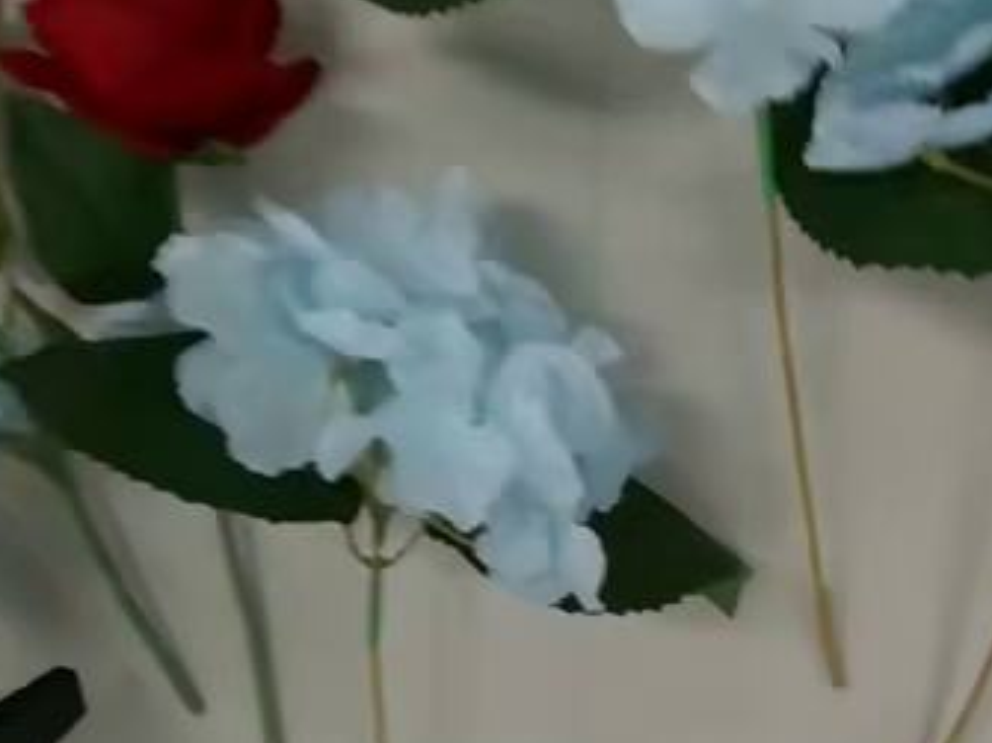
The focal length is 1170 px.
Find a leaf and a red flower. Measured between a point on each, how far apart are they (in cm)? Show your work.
Leaf: pixel (90, 214), depth ≈ 32.5 cm
Red flower: pixel (170, 37), depth ≈ 32.5 cm
Gap across the image ≈ 5.5 cm
Depth gap = 32.5 - 32.5 = 0.0 cm
Straight-line distance = √(gap across the image² + depth gap²) = √(5.5² + 0.0²) = 5.5 cm
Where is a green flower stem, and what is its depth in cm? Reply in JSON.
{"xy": [238, 549], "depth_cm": 43.2}
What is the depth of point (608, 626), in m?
0.388
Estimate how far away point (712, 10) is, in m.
0.239
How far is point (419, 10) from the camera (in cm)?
28.8
